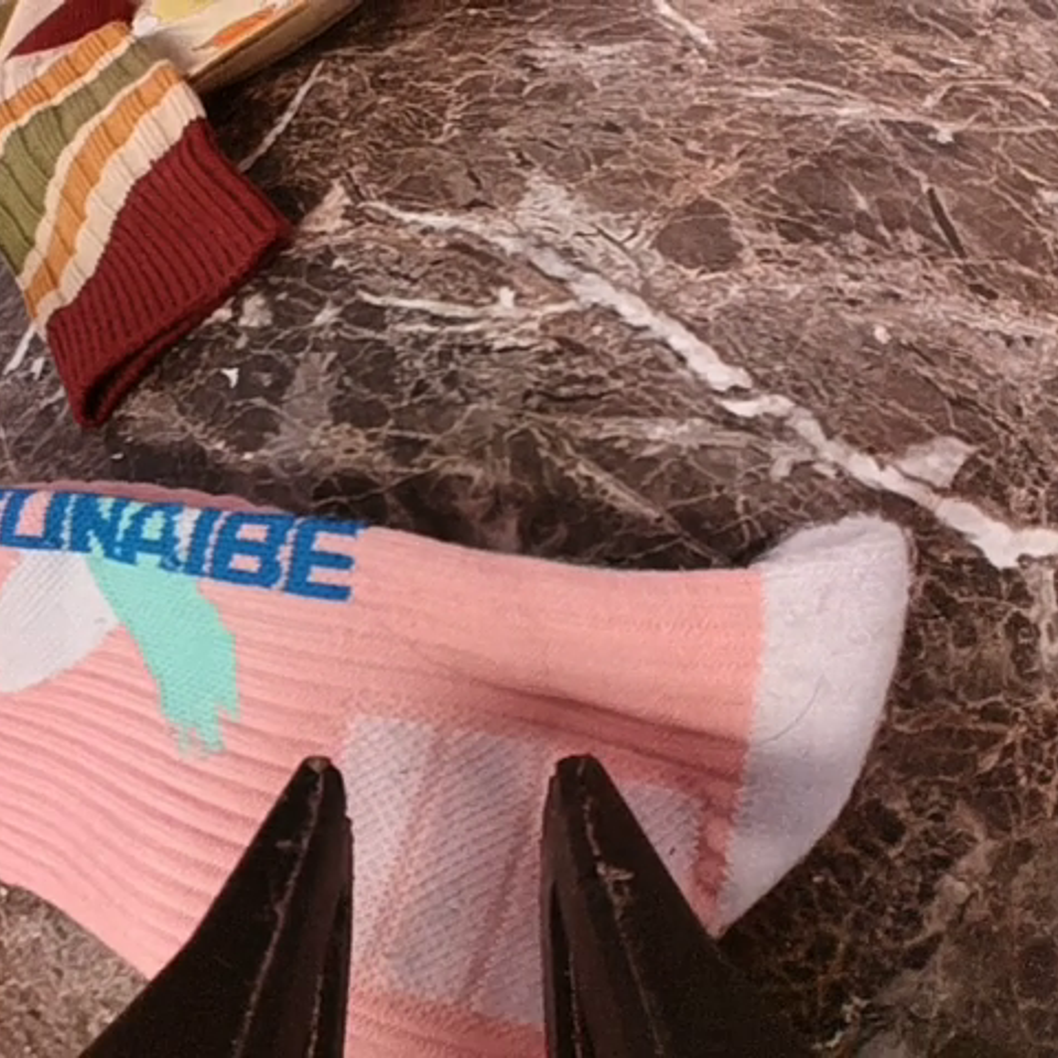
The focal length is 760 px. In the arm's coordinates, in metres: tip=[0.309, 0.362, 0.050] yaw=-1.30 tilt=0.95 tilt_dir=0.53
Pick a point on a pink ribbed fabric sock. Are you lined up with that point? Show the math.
Pink ribbed fabric sock: pixel (95, 671)
Where the gripper would land if lowered vertically: (499, 792)
Gap right in the image ≈ -0.073 m
Gap up in the image ≈ 0.017 m
Image right, in the arm's axes = (cos(yaw), sin(yaw)) = (cos(-1.30), sin(-1.30)) = (0.267, -0.964)
Image up, in the arm's axes = (-sin(yaw), cos(yaw)) = (0.964, 0.267)
Move = gap right · image right + gap up · image up = -0.073 · (0.267, -0.964) + 0.017 · (0.964, 0.267) = (-0.003, 0.075) m
New position = tip + move = (0.309, 0.362) + (-0.003, 0.075) = (0.306, 0.437) m
Length of the move = √((-0.003)² + 0.075²) = 0.075 m
Lined up (within 0.02 m)? 0.075 ≥ 0.02, so no
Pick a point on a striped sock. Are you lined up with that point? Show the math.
Striped sock: pixel (87, 164)
Where the gripper would land if lowered vertically: (499, 792)
Gap right in the image ≈ -0.104 m
Gap up in the image ≈ 0.145 m
Image right, in the arm's axes = (cos(yaw), sin(yaw)) = (cos(-1.30), sin(-1.30)) = (0.267, -0.964)
Image up, in the arm's axes = (-sin(yaw), cos(yaw)) = (0.964, 0.267)
Move = gap right · image right + gap up · image up = -0.104 · (0.267, -0.964) + 0.145 · (0.964, 0.267) = (0.112, 0.139) m
New position = tip + move = (0.309, 0.362) + (0.112, 0.139) = (0.421, 0.501) m
Length of the move = √(0.112² + 0.139²) = 0.179 m
Lined up (within 0.02 m)? 0.179 ≥ 0.02, so no
